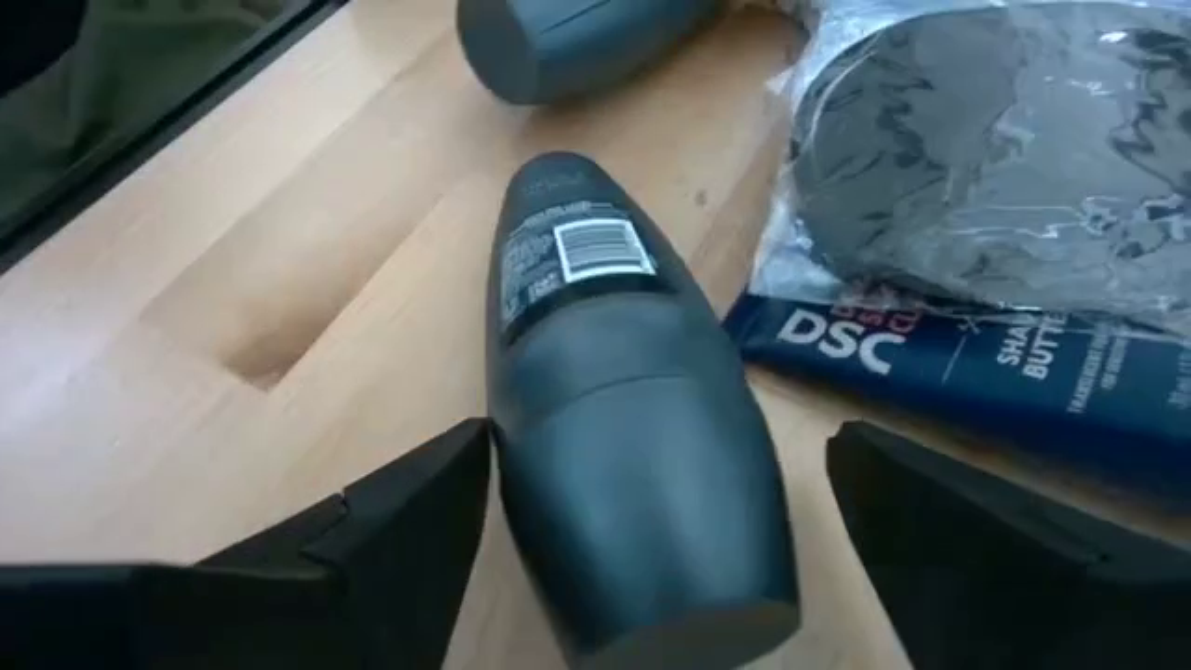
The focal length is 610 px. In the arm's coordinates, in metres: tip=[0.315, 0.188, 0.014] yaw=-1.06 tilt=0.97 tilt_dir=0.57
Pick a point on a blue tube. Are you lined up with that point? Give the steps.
Blue tube: pixel (968, 373)
Spot straight below the gripper: (657, 443)
Offset right in the image ≈ 0.057 m
Offset up in the image ≈ 0.010 m
Image right, in the arm's axes = (cos(yaw), sin(yaw)) = (cos(-1.06), sin(-1.06)) = (0.489, -0.872)
Image up, in the arm's axes = (-sin(yaw), cos(yaw)) = (0.872, 0.489)
Move = offset right × image right + offset up × image up = 0.057 × (0.489, -0.872) + 0.010 × (0.872, 0.489) = (0.037, -0.045) m
Target = tip + move = (0.315, 0.188) + (0.037, -0.045) = (0.352, 0.143) m
Length of the move = √(0.037² + (-0.045)²) = 0.058 m
Lined up (within 0.02 m)? 0.058 ≥ 0.02, so no
